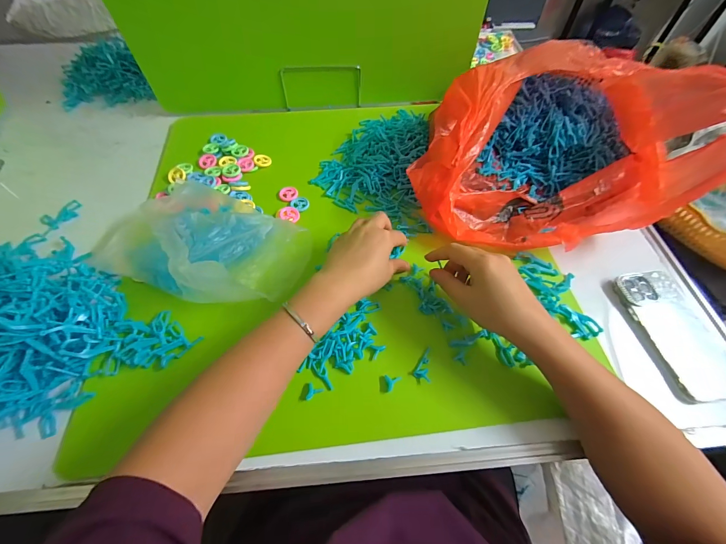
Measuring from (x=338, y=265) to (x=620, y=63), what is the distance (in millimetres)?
489

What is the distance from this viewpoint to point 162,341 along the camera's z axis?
0.356 metres

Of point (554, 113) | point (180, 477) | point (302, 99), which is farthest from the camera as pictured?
point (302, 99)

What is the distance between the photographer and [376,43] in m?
0.691

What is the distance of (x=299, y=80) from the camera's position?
0.566 meters

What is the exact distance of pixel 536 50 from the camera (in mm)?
445

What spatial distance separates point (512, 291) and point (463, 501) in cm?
25.3

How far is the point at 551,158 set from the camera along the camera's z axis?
513 millimetres

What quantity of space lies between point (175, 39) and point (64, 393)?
55.3cm

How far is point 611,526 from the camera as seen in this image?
388 mm

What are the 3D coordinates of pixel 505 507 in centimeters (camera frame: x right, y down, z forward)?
(18.3, 30.2, 40.1)

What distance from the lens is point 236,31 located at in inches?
23.07

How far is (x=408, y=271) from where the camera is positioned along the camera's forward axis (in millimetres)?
432

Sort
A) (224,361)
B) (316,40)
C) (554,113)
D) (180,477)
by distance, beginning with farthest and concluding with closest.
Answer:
(316,40), (554,113), (224,361), (180,477)

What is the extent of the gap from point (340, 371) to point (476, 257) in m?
0.197

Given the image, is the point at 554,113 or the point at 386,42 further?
the point at 386,42

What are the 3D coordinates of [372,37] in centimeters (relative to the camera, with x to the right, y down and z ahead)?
(2.0, -51.0, 68.3)

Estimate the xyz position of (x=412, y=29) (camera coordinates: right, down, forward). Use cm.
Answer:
(10.6, -51.9, 67.2)

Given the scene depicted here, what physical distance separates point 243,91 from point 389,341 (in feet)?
1.955

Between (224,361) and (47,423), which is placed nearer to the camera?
(224,361)

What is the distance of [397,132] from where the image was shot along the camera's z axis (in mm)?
541

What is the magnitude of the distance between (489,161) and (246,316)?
17.82 inches

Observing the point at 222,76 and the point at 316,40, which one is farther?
the point at 316,40
